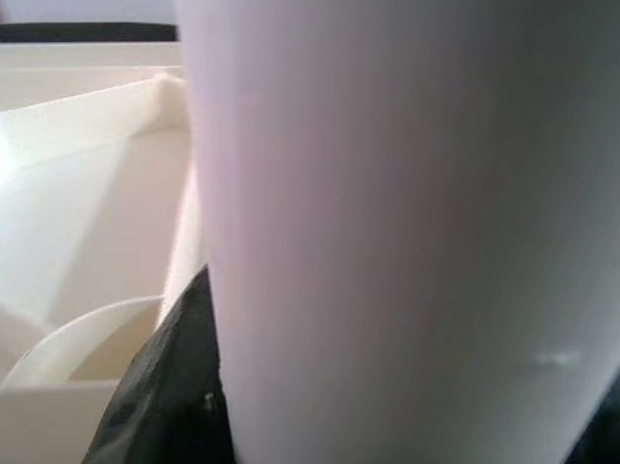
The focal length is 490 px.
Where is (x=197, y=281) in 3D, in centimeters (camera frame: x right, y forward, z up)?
(-1.8, 7.8, -0.8)

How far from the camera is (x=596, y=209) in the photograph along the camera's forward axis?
0.146ft

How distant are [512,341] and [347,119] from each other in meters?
0.030

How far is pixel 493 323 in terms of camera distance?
0.166ft

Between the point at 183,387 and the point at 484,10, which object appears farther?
the point at 183,387

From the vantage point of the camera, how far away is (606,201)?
1.74 inches

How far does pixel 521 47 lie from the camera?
0.123 feet

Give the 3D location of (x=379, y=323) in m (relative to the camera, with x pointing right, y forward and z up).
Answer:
(0.007, 0.051, -0.010)

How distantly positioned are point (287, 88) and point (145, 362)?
42 millimetres

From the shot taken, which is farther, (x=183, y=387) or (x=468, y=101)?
(x=183, y=387)

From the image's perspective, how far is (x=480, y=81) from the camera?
3.9 cm

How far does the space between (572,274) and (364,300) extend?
0.83 inches

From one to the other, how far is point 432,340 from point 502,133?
0.023m

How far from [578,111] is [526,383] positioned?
0.105 feet

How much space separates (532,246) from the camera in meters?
0.046

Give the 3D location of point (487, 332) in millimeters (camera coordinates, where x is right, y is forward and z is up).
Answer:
(19, 51, -10)

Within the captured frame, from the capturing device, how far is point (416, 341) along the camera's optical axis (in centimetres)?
5.2

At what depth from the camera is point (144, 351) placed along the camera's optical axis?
0.068 meters

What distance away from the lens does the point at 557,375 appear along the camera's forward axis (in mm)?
57
